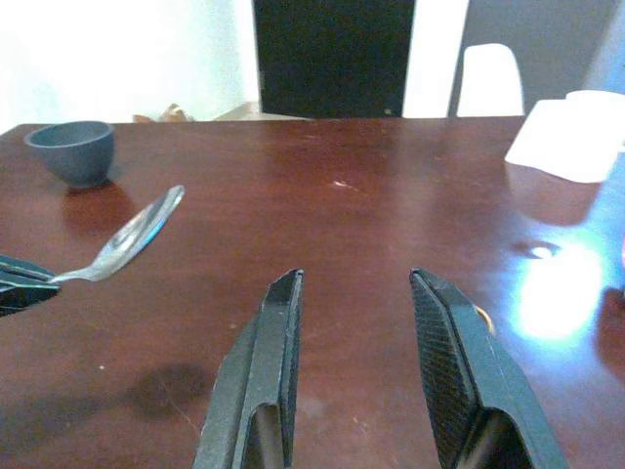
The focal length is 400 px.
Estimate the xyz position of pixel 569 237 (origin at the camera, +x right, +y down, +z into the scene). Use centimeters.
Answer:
(24.8, 0.8, 37.9)

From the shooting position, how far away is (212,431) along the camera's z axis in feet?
0.209

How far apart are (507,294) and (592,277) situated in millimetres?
83

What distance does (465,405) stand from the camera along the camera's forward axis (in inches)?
2.69

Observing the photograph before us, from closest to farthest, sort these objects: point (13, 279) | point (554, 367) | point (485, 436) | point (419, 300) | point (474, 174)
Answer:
point (485, 436) → point (419, 300) → point (13, 279) → point (554, 367) → point (474, 174)

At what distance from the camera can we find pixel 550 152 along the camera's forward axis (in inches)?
19.47

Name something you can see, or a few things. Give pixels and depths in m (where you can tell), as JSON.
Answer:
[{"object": "spoon", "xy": [123, 239]}, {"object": "bowl", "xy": [71, 152], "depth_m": 0.441}]

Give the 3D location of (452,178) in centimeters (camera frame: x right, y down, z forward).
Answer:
(17.3, -6.4, 49.0)

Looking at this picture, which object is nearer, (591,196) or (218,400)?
(218,400)

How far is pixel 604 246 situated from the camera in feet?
1.203

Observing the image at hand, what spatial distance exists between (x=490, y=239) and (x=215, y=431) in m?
0.364

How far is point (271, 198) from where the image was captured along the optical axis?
0.441 m

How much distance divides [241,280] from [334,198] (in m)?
0.166

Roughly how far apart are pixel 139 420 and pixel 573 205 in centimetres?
45.9

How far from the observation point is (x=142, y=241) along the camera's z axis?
0.573 feet

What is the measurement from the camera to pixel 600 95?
44.6 cm

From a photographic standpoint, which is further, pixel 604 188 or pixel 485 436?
pixel 604 188

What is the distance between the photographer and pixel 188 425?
0.218 m
